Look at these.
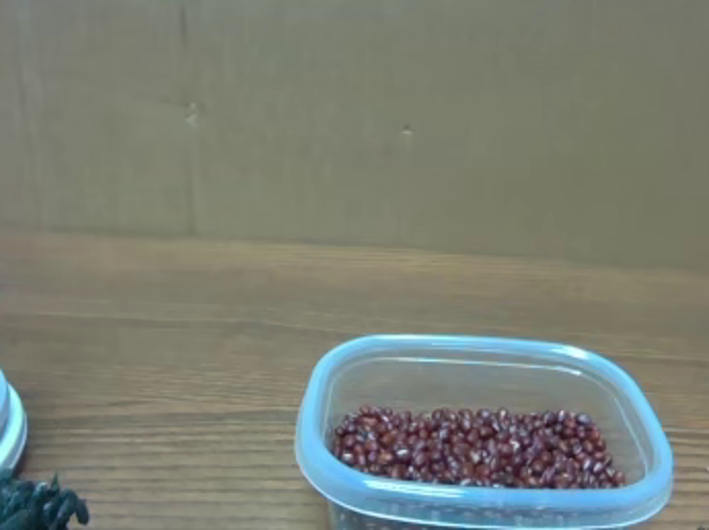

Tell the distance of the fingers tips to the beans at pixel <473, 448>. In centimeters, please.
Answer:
22.5 centimeters
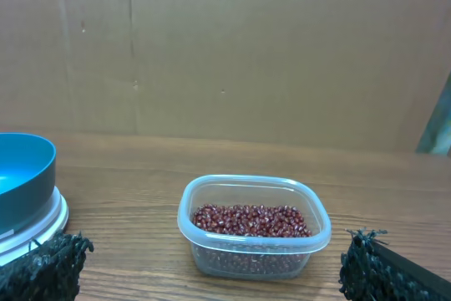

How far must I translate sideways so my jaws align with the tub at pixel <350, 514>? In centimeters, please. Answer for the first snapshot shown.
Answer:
1.8 centimeters left
